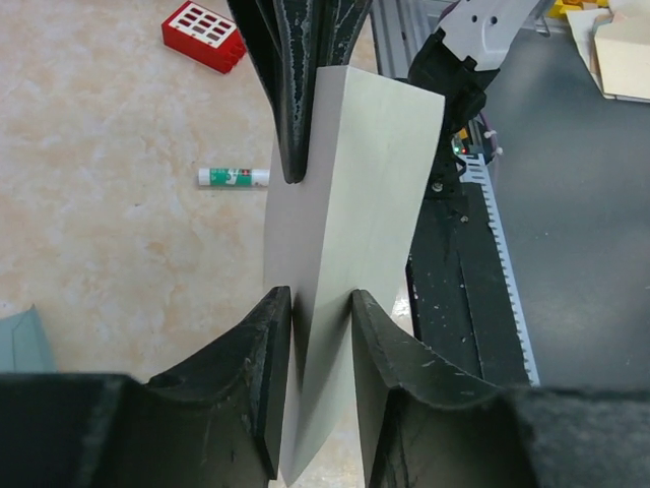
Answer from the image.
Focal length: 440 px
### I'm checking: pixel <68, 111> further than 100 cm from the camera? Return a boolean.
False

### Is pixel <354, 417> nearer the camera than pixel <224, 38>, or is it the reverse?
Pixel <354, 417>, I think.

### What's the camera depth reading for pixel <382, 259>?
14.6 cm or so.

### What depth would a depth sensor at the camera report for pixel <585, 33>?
It's about 75.4 cm away.

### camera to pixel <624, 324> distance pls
Roughly 52.4 cm from the viewpoint.

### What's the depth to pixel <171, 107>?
Depth: 55.0 cm.

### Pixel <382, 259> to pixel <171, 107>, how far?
roughly 49.0 cm

